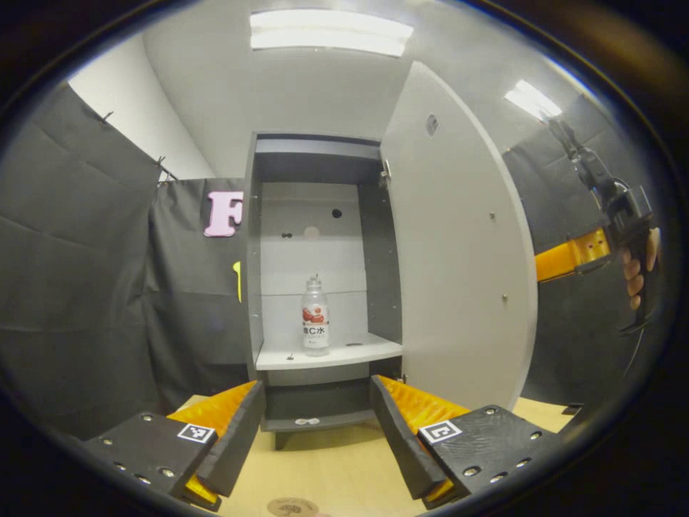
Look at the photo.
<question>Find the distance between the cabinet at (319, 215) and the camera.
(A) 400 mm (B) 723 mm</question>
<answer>(B)</answer>
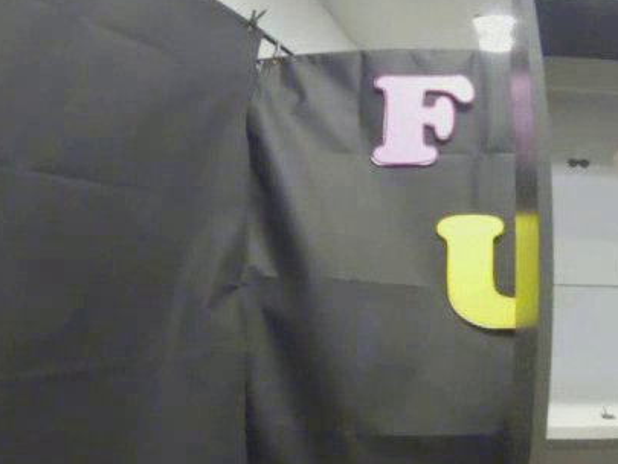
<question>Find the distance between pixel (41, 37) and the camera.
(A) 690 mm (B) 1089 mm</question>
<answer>(A)</answer>
